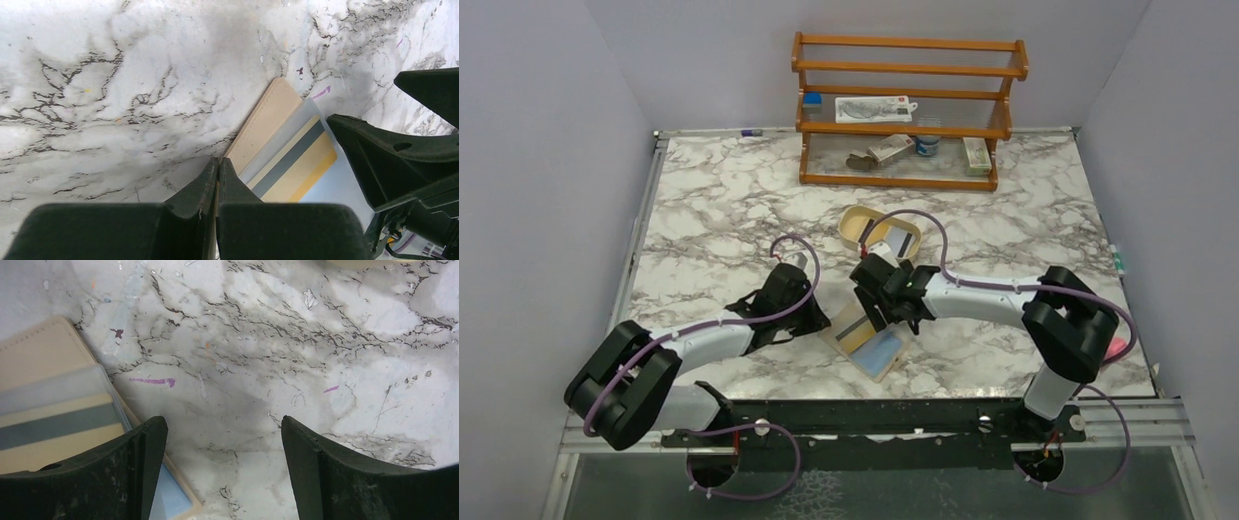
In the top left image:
Distance from the point at [120, 75] to the yellowish card at [303, 169]?
1: 16.7 centimetres
2: 9.1 centimetres
3: 30.7 centimetres

1

closer one? the point at [338, 199] / the yellowish card at [303, 169]
1: the yellowish card at [303, 169]
2: the point at [338, 199]

1

Depth estimate for the point at [356, 72], please.
1: 10.7 centimetres
2: 21.0 centimetres

2

Judge whether the point at [120, 75] lies more than 15 centimetres away from the camera.
1: Yes
2: No

2

Need depth of the point at [211, 113] from the camera.
1: 14.1 centimetres
2: 21.5 centimetres

1

Report the depth value at the point at [29, 68].
1: 4.7 centimetres
2: 9.0 centimetres
3: 2.4 centimetres

2

